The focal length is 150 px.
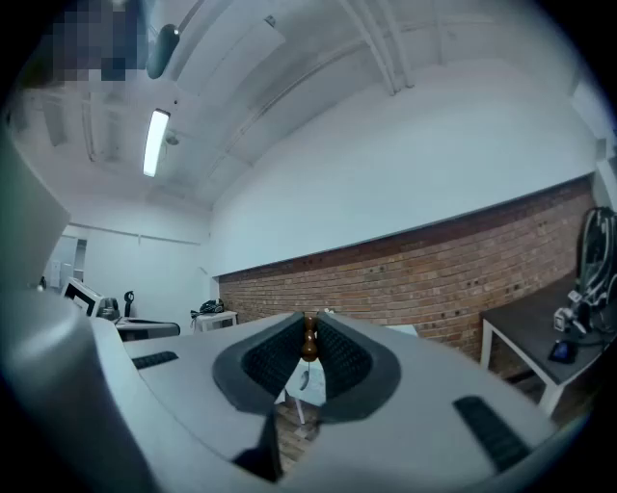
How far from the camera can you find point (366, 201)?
102.0 cm

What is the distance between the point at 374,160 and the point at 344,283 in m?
1.040

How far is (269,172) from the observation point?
1790mm

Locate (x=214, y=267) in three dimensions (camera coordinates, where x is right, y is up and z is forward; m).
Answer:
(-1.839, -0.462, 2.522)

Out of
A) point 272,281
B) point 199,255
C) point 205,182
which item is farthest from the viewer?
point 199,255

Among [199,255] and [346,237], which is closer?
[346,237]

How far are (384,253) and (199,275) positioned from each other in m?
3.264

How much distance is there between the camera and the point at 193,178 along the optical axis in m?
2.193

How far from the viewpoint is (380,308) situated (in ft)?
3.241

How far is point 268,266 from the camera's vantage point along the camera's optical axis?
1784mm

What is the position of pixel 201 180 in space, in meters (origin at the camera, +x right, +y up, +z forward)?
(-2.044, 1.203, 2.283)

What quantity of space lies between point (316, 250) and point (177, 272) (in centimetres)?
285.7

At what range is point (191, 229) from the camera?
8.549 feet

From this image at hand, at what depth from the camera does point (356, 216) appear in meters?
1.057

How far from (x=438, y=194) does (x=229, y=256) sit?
2.594m

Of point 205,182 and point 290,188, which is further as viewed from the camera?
point 205,182

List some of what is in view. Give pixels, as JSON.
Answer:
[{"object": "spoon", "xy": [308, 342]}]

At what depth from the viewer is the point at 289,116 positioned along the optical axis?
1.435 m
